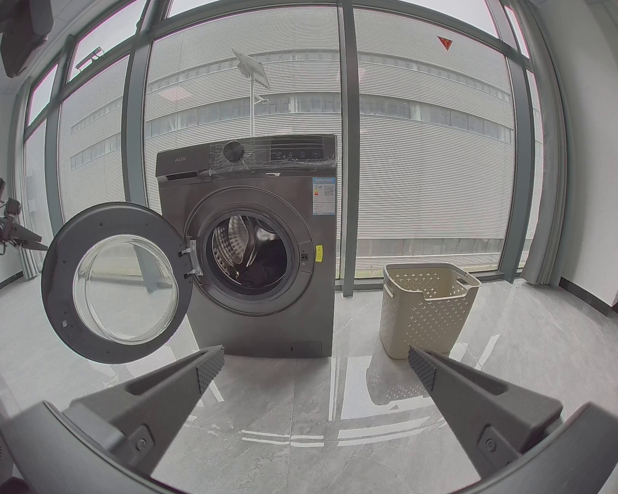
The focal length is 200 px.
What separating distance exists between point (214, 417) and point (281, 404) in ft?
0.776

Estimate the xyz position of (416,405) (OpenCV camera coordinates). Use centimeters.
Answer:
(37.2, 55.0, 50.9)

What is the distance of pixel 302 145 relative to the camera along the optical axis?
51.8 cm

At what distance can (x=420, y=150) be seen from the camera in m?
1.059

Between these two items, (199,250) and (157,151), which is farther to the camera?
(157,151)

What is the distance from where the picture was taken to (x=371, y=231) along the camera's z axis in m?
1.236

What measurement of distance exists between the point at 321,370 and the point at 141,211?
2.711ft

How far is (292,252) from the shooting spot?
623 mm

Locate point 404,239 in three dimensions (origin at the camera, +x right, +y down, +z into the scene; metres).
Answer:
(0.656, -0.051, 1.270)

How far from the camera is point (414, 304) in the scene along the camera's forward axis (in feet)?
2.067

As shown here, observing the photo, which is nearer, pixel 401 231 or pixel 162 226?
pixel 162 226

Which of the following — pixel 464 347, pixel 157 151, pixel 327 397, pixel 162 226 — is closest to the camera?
pixel 162 226

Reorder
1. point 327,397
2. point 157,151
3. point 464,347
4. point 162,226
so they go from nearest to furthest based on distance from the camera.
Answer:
1. point 162,226
2. point 327,397
3. point 464,347
4. point 157,151

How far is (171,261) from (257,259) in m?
0.295

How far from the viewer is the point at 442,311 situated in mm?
636

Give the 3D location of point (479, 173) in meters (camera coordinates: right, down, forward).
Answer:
(1.227, -0.537, 1.098)

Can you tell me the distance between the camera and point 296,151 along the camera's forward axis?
1.705 feet

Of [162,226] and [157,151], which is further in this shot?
[157,151]

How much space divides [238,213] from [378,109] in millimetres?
1014

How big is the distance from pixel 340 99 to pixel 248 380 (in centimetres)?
154.3

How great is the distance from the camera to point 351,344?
84.1 cm

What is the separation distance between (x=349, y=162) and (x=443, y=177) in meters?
0.684

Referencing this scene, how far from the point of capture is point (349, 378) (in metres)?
0.662
